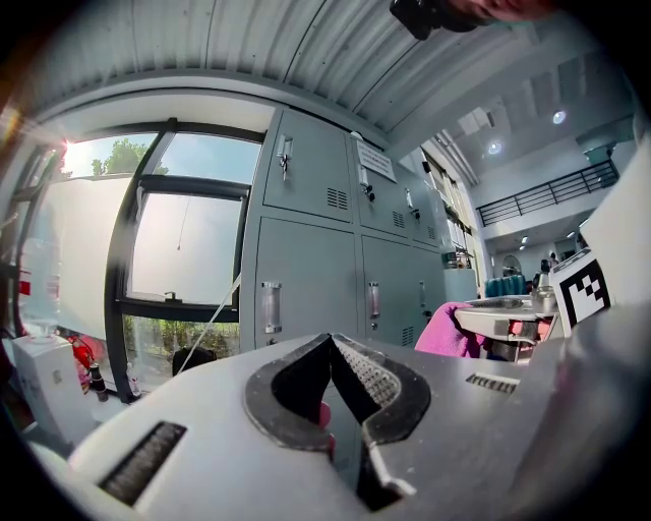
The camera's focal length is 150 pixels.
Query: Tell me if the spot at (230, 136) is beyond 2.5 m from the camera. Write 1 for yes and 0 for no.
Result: 0
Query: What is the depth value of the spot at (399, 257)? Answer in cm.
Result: 52.6
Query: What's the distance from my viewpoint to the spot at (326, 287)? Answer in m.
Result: 0.370
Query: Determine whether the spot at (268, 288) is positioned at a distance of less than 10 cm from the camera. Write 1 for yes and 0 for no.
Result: 0
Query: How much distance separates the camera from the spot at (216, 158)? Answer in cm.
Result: 95.0
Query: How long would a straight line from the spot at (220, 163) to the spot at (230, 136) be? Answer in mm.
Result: 337
